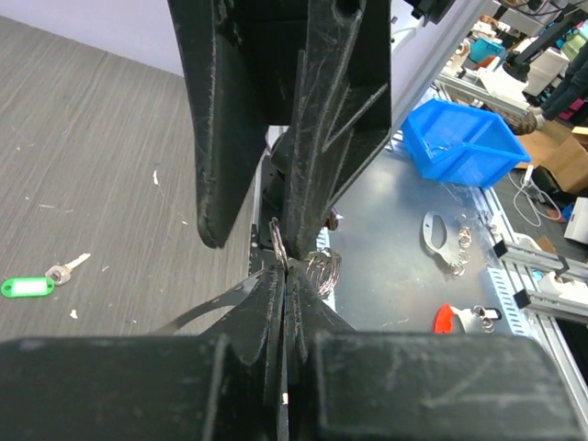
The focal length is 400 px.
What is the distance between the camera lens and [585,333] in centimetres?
81.8

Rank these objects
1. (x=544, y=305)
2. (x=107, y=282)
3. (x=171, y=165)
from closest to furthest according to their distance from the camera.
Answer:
1. (x=107, y=282)
2. (x=171, y=165)
3. (x=544, y=305)

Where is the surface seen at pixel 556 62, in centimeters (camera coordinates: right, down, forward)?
(227.1, -137.3, 344.1)

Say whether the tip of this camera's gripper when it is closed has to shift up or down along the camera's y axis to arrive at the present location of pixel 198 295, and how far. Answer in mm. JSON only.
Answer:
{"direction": "down", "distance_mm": 75}

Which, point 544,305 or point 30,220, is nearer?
point 30,220

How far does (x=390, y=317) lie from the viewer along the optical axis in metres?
0.59

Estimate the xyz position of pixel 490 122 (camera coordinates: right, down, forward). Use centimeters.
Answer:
(46.7, -23.3, 94.9)

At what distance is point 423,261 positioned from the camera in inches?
27.36

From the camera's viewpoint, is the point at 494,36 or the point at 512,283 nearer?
the point at 512,283

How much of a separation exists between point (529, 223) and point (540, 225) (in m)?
0.11

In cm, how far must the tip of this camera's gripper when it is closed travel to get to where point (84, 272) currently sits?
39.1

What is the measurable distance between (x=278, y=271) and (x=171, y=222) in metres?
0.45

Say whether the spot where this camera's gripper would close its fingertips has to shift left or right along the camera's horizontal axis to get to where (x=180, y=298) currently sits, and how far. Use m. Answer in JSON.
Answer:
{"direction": "left", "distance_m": 0.134}

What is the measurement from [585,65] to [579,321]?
129.67 inches

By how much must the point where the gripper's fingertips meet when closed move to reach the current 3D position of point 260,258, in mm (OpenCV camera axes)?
(-44, 36, 418)

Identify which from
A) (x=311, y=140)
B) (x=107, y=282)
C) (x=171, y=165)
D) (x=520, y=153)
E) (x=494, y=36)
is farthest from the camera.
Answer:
(x=494, y=36)

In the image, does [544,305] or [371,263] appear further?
[544,305]

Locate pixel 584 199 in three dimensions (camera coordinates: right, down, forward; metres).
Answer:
(1.973, -0.140, 2.694)

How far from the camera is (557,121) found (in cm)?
362.5

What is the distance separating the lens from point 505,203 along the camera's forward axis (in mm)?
2704

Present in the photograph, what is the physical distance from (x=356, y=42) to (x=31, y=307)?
42.9cm

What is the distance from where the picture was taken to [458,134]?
966mm

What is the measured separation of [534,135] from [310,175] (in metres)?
3.87

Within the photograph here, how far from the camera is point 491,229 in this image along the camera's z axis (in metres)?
0.84

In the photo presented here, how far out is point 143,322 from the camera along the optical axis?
0.45 metres

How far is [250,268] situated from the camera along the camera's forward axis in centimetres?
54.9

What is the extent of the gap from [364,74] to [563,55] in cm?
410.2
